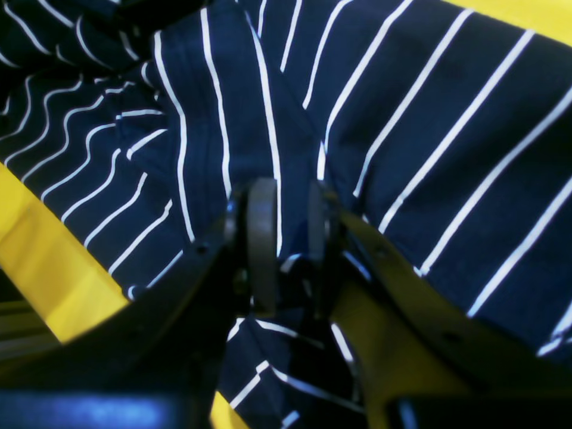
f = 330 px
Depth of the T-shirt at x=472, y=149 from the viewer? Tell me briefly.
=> Estimated at 0.141 metres.
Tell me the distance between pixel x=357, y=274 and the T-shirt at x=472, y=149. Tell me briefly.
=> Close to 0.096 metres.
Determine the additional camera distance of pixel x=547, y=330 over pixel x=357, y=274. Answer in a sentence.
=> It's 0.044 metres farther away.
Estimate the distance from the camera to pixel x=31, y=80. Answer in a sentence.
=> Pixel x=31, y=80 sits about 0.236 metres away.
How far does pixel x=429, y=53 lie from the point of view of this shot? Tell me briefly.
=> 0.146 metres from the camera.
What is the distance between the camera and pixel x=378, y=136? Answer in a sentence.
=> The depth is 0.157 metres.
